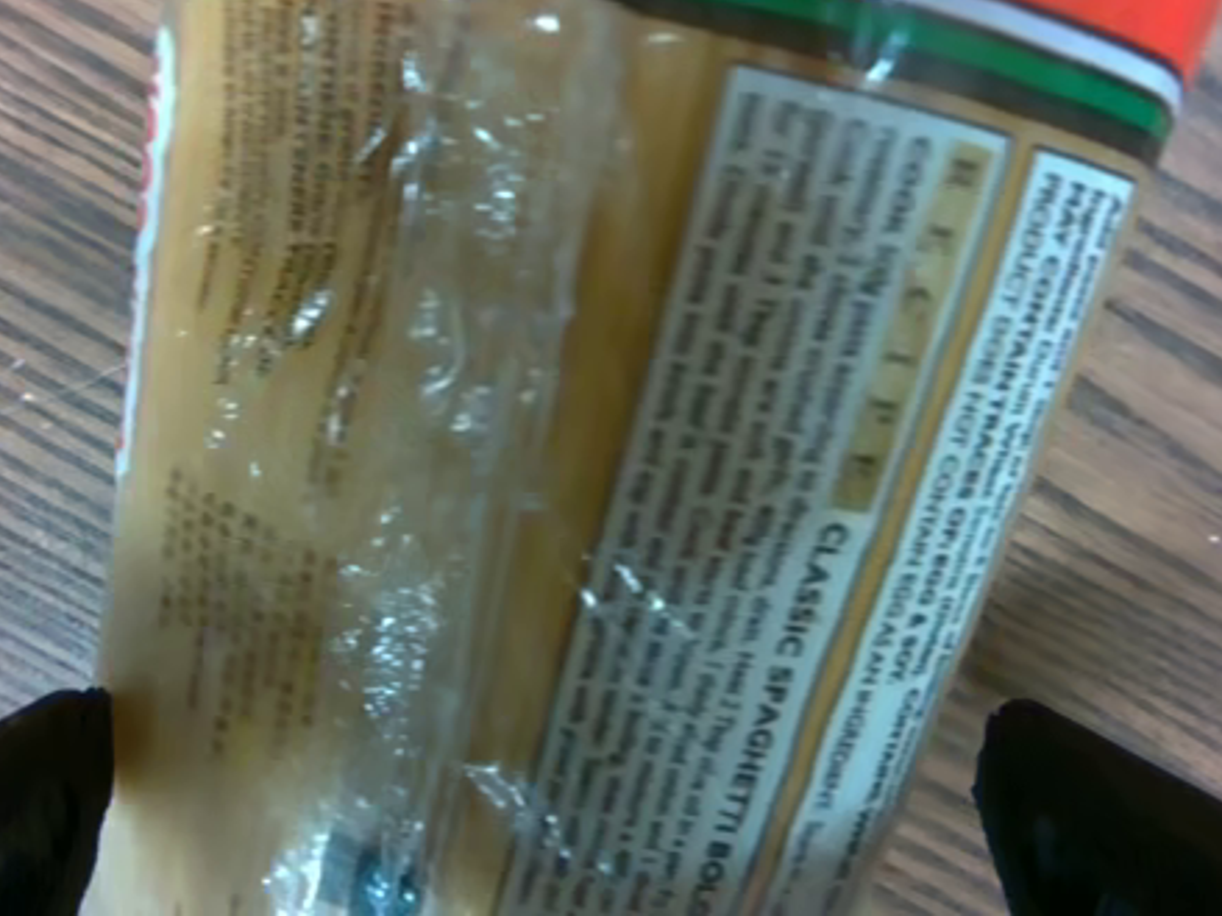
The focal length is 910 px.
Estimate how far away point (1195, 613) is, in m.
0.101
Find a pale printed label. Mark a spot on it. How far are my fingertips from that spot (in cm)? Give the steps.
Where the fingertips would meet: at (549, 743), depth ≈ 9.5 cm
Pale printed label: at (847, 187), depth ≈ 5.8 cm
Forward = object depth - fingertip depth = 5.8 - 9.5 = -3.7 cm
Right of the fingertips ≈ 1.9 cm
Down from the fingertips ≈ -4.9 cm
Distance = √(forward² + right² + down²) = √((-3.7)² + 1.9² + (-4.9)²) = 6.4 cm
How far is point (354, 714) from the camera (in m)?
0.074
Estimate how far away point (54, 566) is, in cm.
11.1
